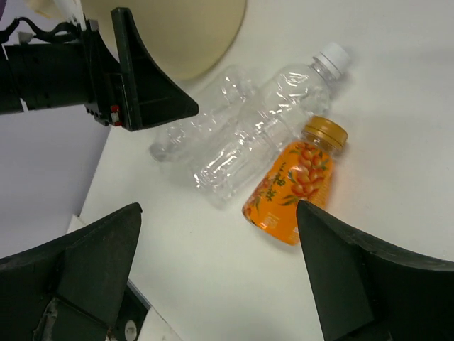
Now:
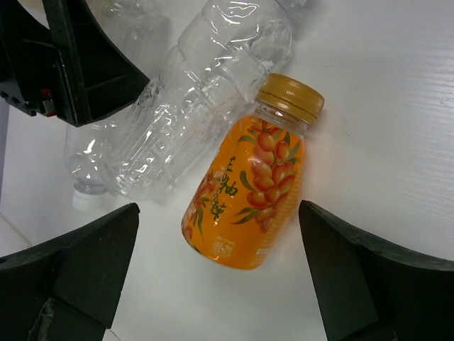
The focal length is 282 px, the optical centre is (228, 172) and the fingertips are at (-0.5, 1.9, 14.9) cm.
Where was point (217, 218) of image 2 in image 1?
[270, 200]
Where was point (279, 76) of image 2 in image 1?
[319, 117]
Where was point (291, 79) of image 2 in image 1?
[327, 119]
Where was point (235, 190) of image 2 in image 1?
[284, 182]
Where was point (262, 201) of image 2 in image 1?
[301, 192]
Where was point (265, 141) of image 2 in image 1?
[306, 154]
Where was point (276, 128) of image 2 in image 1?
[314, 148]
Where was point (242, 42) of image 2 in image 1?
[296, 98]
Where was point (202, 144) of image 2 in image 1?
[260, 164]
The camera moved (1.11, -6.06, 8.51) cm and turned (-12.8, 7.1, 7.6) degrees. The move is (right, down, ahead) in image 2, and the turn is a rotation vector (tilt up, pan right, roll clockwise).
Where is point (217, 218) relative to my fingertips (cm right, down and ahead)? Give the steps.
Same point in image 1: (270, 200)
Lens distortion: small
Without the rotation = (270, 200) rotated by (12.8, -7.1, -7.6) degrees = (234, 133)
Shift in y = 133 − 218 = -85 px
Pixels from centre = 133 − 172 = -39 px
Depth = (focal length × move down − pixels from centre × move ahead) ÷ shift = (282 × (-6.06) − (-39) × 8.51) ÷ (-85) = (-1708.92 − (-331.89)) ÷ (-85) = -1377.03 ÷ (-85) = 16.2 cm
Right of the camera = (x − centre x) × depth ÷ focal length = (217 − 228) × 16.2 ÷ 282 = -0.6 cm
Down from the camera = (y − centre y) × depth ÷ focal length = (218 − 172) × 16.2 ÷ 282 = 2.6 cm
Offset = (right, down, depth) − fingertips = (-0.6, 2.6, 16.2) − (-0.5, 1.9, 14.9) = (-0.1, 0.7, 1.3) cm
If I closed now, would that point be between the fingertips? maybe
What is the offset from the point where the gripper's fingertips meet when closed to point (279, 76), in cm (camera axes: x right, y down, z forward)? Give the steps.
Same point in image 1: (319, 117)
Lens distortion: small
Without the rotation = (319, 117) rotated by (12.8, -7.1, -7.6) degrees = (274, 40)
Shift in y = 40 − 76 = -36 px
Pixels from centre = 40 − 172 = -132 px
Depth = (focal length × move down − pixels from centre × move ahead) ÷ shift = (282 × (-6.06) − (-132) × 8.51) ÷ (-36) = (-1708.92 − (-1123.32)) ÷ (-36) = -585.6 ÷ (-36) = 16.3 cm
Right of the camera = (x − centre x) × depth ÷ focal length = (279 − 228) × 16.3 ÷ 282 = 2.9 cm
Down from the camera = (y − centre y) × depth ÷ focal length = (76 − 172) × 16.3 ÷ 282 = -5.5 cm
Offset = (right, down, depth) − fingertips = (2.9, -5.5, 16.3) − (-0.5, 1.9, 14.9) = (3.4, -7.4, 1.4) cm
If I closed now, would that point be between the fingertips? no
